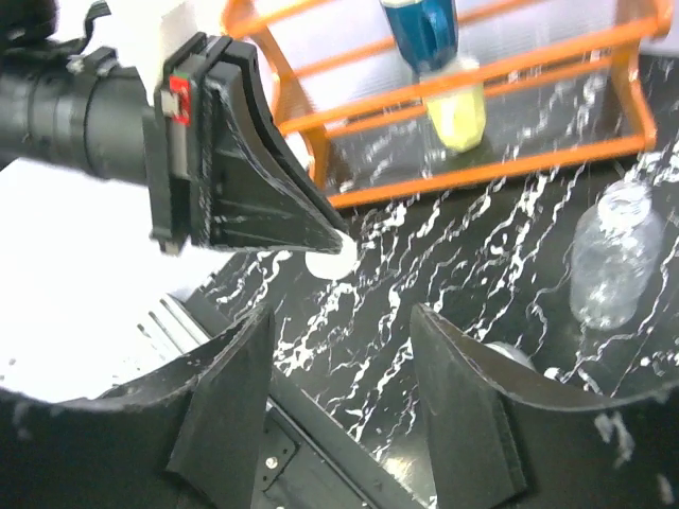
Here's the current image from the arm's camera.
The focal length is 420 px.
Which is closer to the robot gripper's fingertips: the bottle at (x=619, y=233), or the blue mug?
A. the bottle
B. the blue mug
A. the bottle
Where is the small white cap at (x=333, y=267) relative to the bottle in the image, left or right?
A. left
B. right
A. left
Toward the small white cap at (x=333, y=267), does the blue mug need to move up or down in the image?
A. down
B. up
A. down
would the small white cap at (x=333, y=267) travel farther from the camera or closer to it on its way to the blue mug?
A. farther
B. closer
A. farther
